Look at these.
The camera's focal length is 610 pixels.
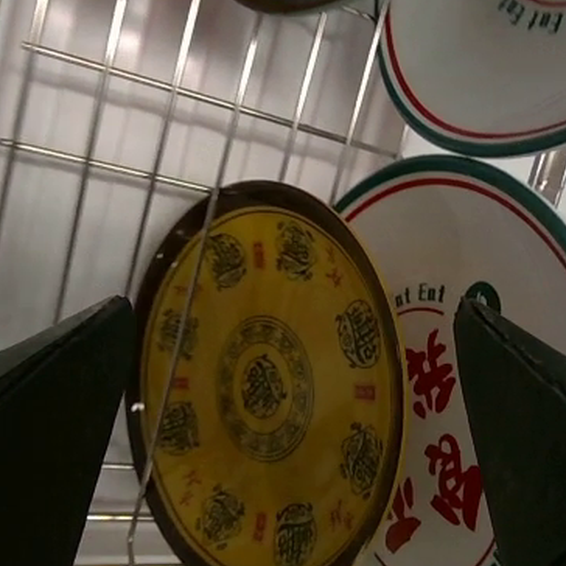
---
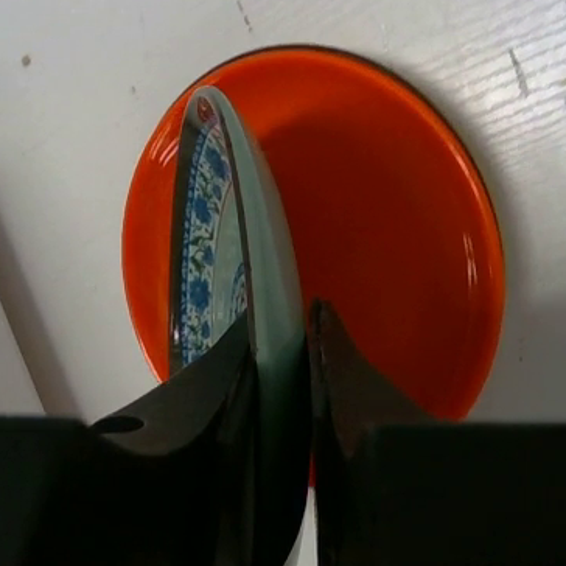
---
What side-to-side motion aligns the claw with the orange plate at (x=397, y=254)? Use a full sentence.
In the left-right direction, the orange plate at (x=397, y=254) is displaced from the claw by 1.2 inches right.
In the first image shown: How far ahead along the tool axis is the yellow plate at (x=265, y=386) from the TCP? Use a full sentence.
The forward offset of the yellow plate at (x=265, y=386) from the gripper's fingertips along the gripper's pointing direction is 1.0 inches.
